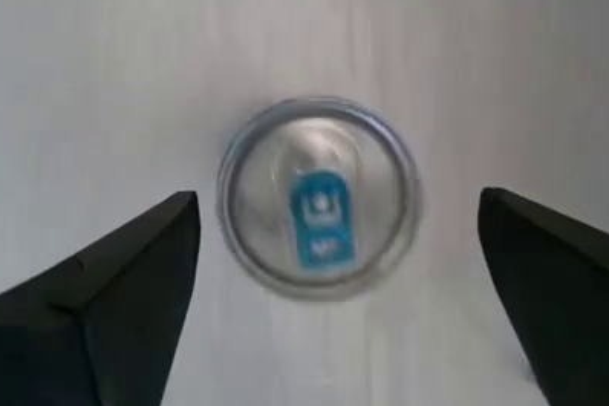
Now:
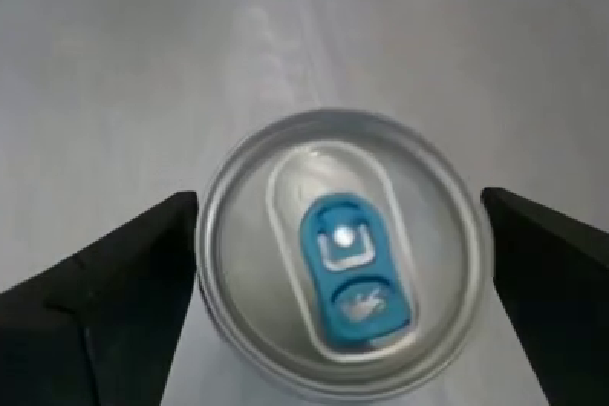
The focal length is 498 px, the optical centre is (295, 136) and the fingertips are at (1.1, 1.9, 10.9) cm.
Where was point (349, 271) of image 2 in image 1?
[321, 227]
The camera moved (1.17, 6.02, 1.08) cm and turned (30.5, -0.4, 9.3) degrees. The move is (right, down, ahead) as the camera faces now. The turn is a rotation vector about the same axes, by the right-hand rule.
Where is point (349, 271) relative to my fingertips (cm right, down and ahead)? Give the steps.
Same point in image 1: (321, 227)
Lens distortion: small
Without the rotation = (321, 227) rotated by (-30.5, 0.4, -9.3) degrees = (378, 557)
Parallax in y = 557 - 271 = 286 px
Pixels from centre = 557 - 136 = 421 px
Depth = (focal length · move down - pixels from centre · move ahead) / parallax = (498 · 6.02 - 421 · 1.08) / 286 = (2997.96 - 454.68) / 286 = 2543.28 / 286 = 8.9 cm
Right of the camera = (x - centre x) · depth / focal length = (349 - 295) · 8.9 / 498 = 1.0 cm
Down from the camera = (y - centre y) · depth / focal length = (271 - 136) · 8.9 / 498 = 2.4 cm
Offset = (right, down, depth) - fingertips = (1.0, 2.4, 8.9) - (1.1, 1.9, 10.9) = (-0.1, 0.5, -2.0) cm
Would the fingertips close on that exact spot? yes
